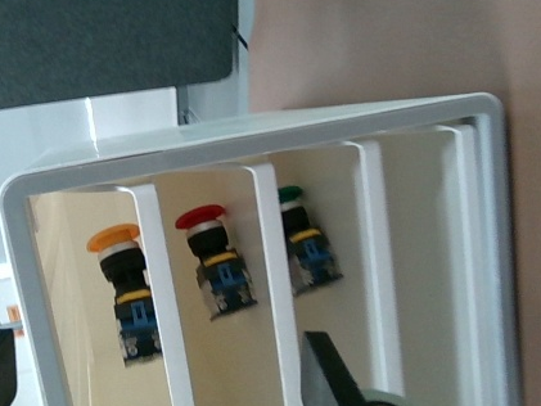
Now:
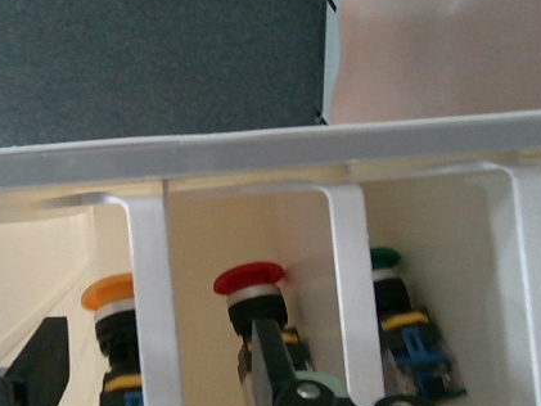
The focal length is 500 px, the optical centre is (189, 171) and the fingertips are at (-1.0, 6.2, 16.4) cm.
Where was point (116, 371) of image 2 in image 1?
[122, 291]
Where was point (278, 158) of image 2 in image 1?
[222, 156]
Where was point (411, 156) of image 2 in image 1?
[300, 145]
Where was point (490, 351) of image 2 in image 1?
[354, 250]
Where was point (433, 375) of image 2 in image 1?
[323, 268]
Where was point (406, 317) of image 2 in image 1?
[306, 233]
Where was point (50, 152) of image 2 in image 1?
[83, 165]
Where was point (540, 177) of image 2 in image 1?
[376, 148]
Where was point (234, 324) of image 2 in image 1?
[192, 249]
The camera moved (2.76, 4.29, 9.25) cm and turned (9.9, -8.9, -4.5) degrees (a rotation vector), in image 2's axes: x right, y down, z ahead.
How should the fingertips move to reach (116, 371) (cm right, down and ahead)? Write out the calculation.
In image 1: (122, 291)
Lens distortion: small
With the camera's turn undone = (122, 291) rotated by (-9.9, 8.9, 4.5) degrees = (185, 383)
Parallax in x = 185 - 116 = 69 px
Pixels from centre = 185 - 189 = -4 px
Depth = (focal length × move right - pixels from centre × move ahead) / parallax = (500 × 2.76 - (-4) × 9.25) / 69 = (1380 - (-37)) / 69 = 1417 / 69 = 20.5 cm
Right of the camera = (x - centre x) × depth / focal length = (116 - 189) × 20.5 / 500 = -3.0 cm
Down from the camera = (y - centre y) × depth / focal length = (371 - 171) × 20.5 / 500 = 8.2 cm
Offset = (right, down, depth) - fingertips = (-3.0, 8.2, 20.5) - (-1.0, 6.2, 16.4) = (-2.0, 2.0, 4.1) cm
Between the fingers? no
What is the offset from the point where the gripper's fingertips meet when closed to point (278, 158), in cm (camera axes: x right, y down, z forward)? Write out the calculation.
In image 1: (222, 156)
Lens distortion: small
With the camera's turn undone = (222, 156) rotated by (-9.9, 8.9, 4.5) degrees = (300, 250)
Parallax in y = 250 - 158 = 92 px
Pixels from centre = 250 - 171 = 79 px
Depth = (focal length × move down - pixels from centre × move ahead) / parallax = (500 × 4.29 - 79 × 9.25) / 92 = (2145 - 730.75) / 92 = 1414.25 / 92 = 15.4 cm
Right of the camera = (x - centre x) × depth / focal length = (278 - 189) × 15.4 / 500 = 2.7 cm
Down from the camera = (y - centre y) × depth / focal length = (158 - 171) × 15.4 / 500 = -0.4 cm
Offset = (right, down, depth) - fingertips = (2.7, -0.4, 15.4) - (-1.0, 6.2, 16.4) = (3.7, -6.6, -1.0) cm
Between the fingers? no
